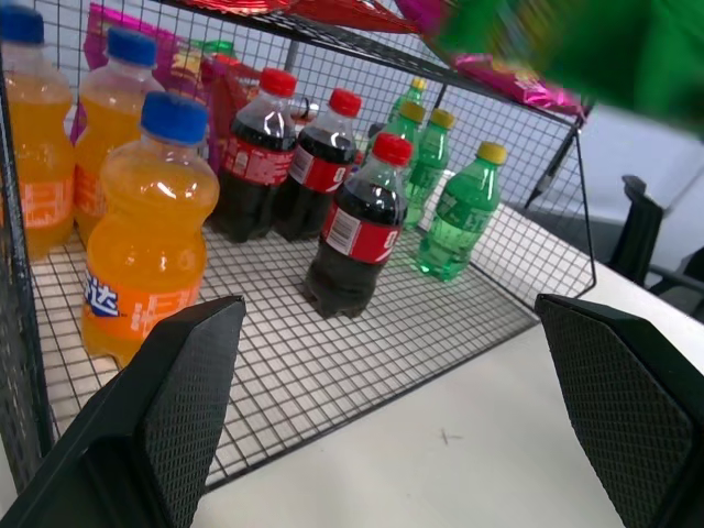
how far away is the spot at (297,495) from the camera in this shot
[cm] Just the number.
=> 22.6
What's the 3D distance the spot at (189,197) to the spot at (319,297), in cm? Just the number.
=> 15.9
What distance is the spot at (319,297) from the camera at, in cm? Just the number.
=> 34.6
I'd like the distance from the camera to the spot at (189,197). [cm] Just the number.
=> 20.8
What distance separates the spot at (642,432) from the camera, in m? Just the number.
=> 0.067
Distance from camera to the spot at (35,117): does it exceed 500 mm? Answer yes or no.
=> No.
